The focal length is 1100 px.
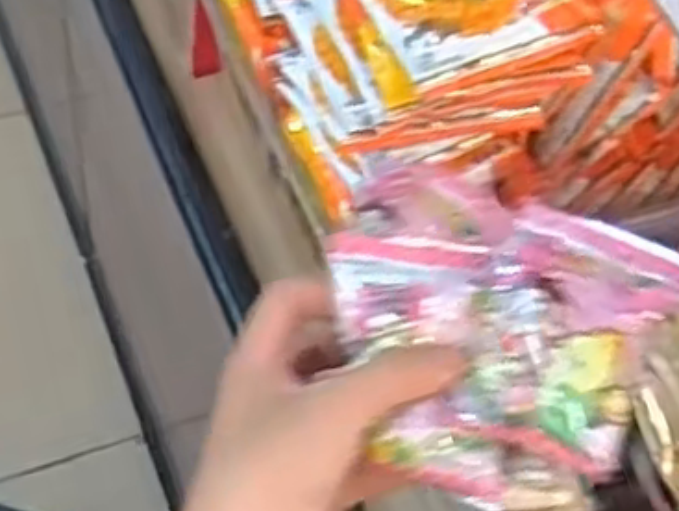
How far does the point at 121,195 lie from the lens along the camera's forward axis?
4.104 feet

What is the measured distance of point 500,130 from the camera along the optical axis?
59.9 cm

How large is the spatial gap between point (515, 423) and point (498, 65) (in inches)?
9.30

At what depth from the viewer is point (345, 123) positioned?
0.57m

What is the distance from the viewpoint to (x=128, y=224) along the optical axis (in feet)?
4.10

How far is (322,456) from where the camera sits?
354 mm

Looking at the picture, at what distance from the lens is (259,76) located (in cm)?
65.5

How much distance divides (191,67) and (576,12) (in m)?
0.38

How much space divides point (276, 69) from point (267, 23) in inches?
1.92

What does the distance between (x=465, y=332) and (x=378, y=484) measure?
0.199ft

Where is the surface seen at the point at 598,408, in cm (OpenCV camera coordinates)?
(8.2, 4.8, 35.1)

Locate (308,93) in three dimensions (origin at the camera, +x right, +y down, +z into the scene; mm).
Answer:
(-17, -88, 599)

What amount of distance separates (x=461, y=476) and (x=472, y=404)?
2.4 centimetres

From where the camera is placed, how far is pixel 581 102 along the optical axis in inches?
23.37

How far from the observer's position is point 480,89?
55.3cm

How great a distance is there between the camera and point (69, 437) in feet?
4.67

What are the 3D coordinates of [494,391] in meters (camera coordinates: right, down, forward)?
(0.052, 0.046, 0.370)

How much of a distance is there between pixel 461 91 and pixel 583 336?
0.21m
